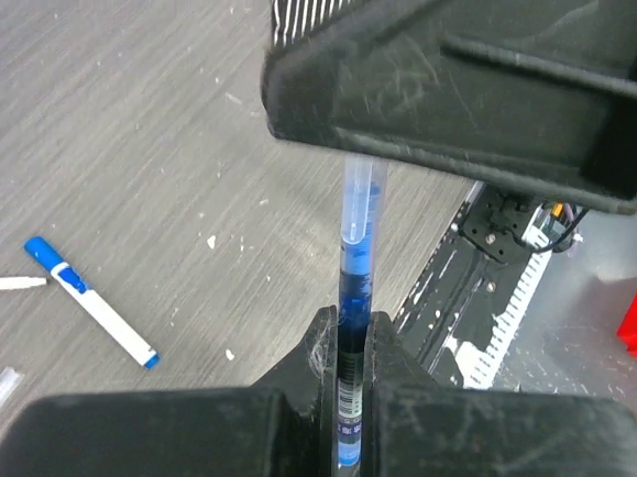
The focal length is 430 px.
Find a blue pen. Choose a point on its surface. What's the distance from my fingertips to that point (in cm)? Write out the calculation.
Where the fingertips would meet: at (346, 315), depth ≈ 14.9 cm
Blue pen: at (37, 246), depth ≈ 35.0 cm
Forward = object depth − fingertip depth = 35.0 − 14.9 = 20.1 cm
Right of the fingertips ≈ -25.6 cm
Down from the fingertips ≈ -3.3 cm
Total distance = √(forward² + right² + down²) = √(20.1² + (-25.6)² + (-3.3)²) = 32.7 cm
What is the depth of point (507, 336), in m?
0.482
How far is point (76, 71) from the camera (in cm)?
39.8
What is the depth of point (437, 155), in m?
0.088
